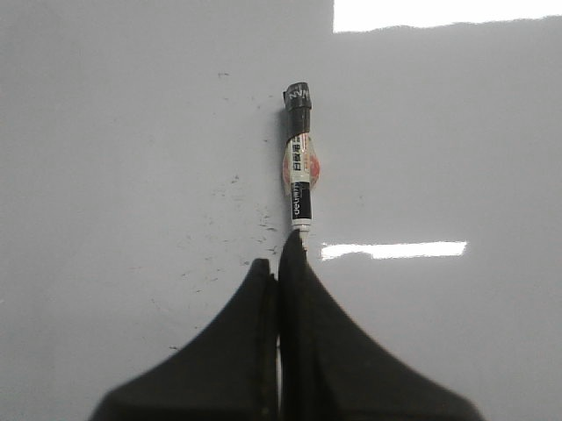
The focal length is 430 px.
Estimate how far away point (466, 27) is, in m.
0.364
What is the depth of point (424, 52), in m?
0.362
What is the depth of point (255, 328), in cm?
8.3
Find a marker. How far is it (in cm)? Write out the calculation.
Location: (301, 168)
Edges: (284, 166), (319, 166)
Apparent size = 319 - 284 = 35 px
Real size: about 2.8 cm
Distance = focal length * real size / apparent size = 430 * 2.8 / 35 = 34.4 cm
